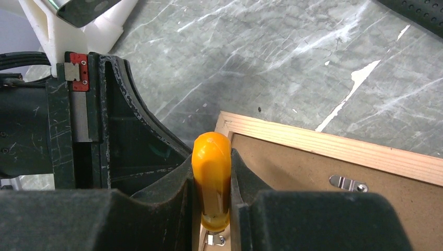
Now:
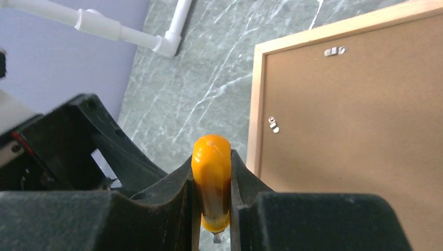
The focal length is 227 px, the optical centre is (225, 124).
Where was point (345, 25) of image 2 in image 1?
[400, 161]
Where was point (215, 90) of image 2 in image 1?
hidden
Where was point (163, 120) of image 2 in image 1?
hidden
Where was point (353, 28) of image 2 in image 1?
[414, 173]
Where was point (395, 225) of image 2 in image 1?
on the gripper
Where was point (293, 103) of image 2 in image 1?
hidden
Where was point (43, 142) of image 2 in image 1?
moved
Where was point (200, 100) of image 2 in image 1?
hidden
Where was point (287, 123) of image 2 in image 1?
out of view
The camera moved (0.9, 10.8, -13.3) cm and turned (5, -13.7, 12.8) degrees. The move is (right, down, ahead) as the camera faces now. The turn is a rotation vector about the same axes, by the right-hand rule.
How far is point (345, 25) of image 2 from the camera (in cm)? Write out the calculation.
In image 1: (400, 161)
Lens distortion: small
Without the rotation = (400, 161) rotated by (-5, 13.7, -12.8) degrees = (520, 136)
Shift in x = 520 - 345 = 175 px
Pixels from centre = 520 - 225 = 295 px
Depth = (focal length * move right - pixels from centre * move ahead) / shift = (227 * 0.9 - 295 * (-13.3)) / 175 = (204.3 - (-3923.5)) / 175 = 4127.8 / 175 = 23.6 cm
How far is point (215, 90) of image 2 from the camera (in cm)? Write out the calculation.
In image 1: hidden, so can't triangulate
Depth by eye ≈ 39.2 cm
